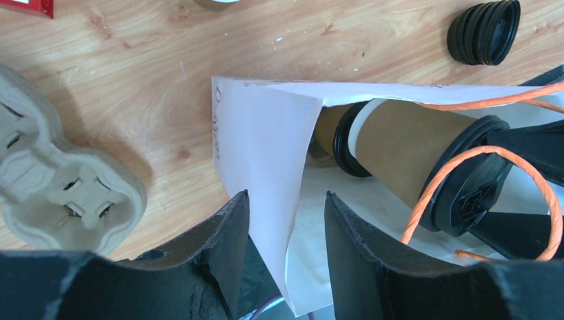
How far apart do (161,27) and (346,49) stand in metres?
0.250

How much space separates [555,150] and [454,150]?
47mm

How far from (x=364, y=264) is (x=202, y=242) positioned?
44 mm

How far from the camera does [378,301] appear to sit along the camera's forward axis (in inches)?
2.35

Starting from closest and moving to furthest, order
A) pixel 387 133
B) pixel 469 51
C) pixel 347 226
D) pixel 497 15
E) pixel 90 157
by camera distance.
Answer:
pixel 347 226 < pixel 387 133 < pixel 90 157 < pixel 497 15 < pixel 469 51

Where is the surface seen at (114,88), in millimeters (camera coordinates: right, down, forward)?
(-196, -84, 349)

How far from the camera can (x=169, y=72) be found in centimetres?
36.4

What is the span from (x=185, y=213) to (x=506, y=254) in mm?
352

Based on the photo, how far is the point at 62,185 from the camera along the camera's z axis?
1.030 feet

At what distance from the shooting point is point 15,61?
316 mm

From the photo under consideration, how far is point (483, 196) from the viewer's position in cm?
20.6

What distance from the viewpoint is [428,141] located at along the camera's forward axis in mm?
188

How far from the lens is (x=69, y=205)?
0.326 m

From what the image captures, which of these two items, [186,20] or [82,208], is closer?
[82,208]

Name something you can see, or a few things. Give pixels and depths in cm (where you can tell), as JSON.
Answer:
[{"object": "white paper bag", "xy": [261, 146]}, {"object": "cup", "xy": [405, 149], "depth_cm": 20.1}]

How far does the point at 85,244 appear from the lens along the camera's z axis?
0.316m

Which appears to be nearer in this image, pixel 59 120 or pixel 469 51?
pixel 59 120

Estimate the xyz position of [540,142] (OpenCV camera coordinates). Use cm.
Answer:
(14.0, -0.9, 15.5)
